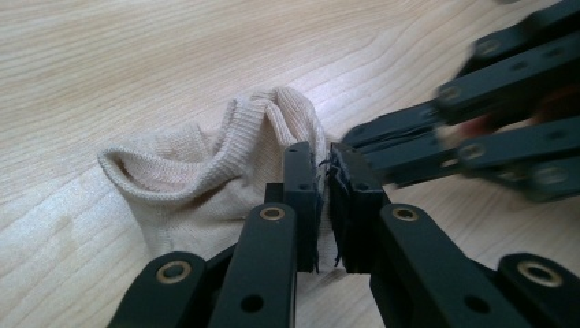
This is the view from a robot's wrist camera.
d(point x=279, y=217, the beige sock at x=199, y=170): 3.5 centimeters
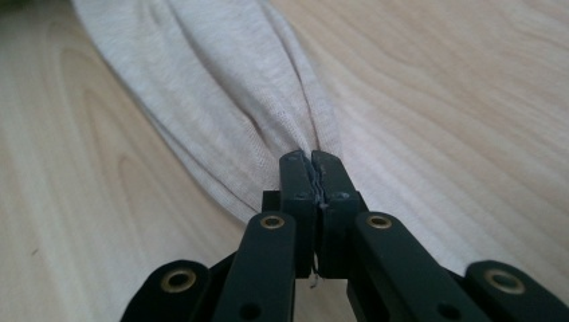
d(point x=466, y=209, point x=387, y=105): 5.1 centimeters
